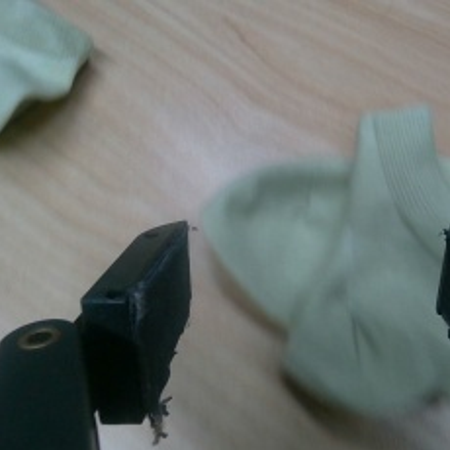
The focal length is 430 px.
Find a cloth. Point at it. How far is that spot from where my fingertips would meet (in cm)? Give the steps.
Where the fingertips would meet: pixel (306, 259), depth ≈ 11.2 cm
Cloth: pixel (323, 227), depth ≈ 13.4 cm
Ahead = object depth − fingertip depth = 13.4 − 11.2 = 2.2 cm
Right of the fingertips ≈ 0.7 cm
Down from the fingertips ≈ -0.9 cm
Distance = √(ahead² + right² + down²) = √(2.2² + 0.7² + (-0.9)²) = 2.5 cm
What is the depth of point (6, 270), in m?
0.145
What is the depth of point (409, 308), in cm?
11.3
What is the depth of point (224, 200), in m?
0.145
